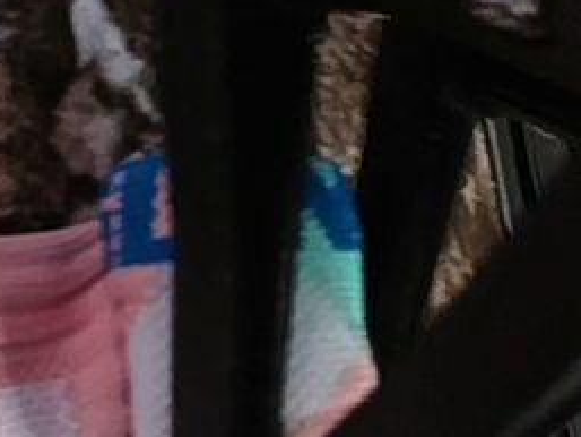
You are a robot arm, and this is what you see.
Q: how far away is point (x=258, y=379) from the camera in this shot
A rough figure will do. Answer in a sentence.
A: Relative to the camera, point (x=258, y=379) sits at a depth of 7 centimetres.
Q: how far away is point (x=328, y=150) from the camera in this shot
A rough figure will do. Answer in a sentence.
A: Relative to the camera, point (x=328, y=150) sits at a depth of 13 centimetres.
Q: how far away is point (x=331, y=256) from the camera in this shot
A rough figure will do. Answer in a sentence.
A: Relative to the camera, point (x=331, y=256) sits at a depth of 9 centimetres.
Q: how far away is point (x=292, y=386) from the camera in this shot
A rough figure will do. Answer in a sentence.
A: Relative to the camera, point (x=292, y=386) sits at a depth of 8 centimetres.
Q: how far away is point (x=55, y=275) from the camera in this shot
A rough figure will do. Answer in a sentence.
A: Relative to the camera, point (x=55, y=275) sits at a depth of 9 centimetres.
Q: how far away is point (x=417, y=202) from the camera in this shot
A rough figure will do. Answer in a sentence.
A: Relative to the camera, point (x=417, y=202) sits at a depth of 10 centimetres.
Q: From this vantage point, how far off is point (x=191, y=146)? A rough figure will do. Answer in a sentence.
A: From the viewpoint of this photo, point (x=191, y=146) is 7 centimetres away.
